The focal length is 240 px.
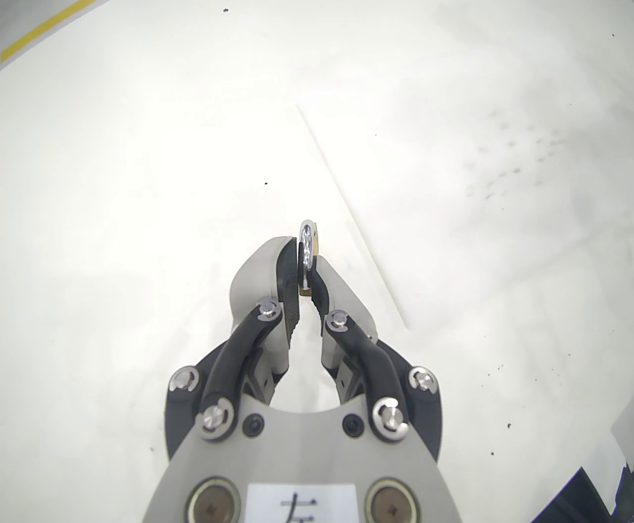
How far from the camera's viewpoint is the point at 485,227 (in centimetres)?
18.0

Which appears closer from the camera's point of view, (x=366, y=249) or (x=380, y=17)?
(x=366, y=249)

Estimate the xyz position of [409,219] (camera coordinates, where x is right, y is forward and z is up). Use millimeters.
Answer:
(77, 178, 32)

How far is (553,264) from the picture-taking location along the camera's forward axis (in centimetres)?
18.1

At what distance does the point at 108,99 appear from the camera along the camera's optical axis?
0.174 metres

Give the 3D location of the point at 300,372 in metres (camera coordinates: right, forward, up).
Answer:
(-0.005, 0.161, -0.076)

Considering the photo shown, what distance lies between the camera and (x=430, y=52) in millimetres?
197

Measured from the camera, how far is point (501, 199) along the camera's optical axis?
18.3 cm

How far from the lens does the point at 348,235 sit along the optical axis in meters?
0.174

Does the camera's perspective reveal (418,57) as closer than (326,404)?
No

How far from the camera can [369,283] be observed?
171 millimetres

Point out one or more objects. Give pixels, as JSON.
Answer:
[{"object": "lock", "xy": [308, 237]}]

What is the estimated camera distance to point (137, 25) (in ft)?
0.601

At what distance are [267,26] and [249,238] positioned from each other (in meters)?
0.185

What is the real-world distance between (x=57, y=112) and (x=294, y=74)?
0.194 m

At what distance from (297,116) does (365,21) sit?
0.119 m

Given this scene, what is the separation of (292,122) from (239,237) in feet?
0.323
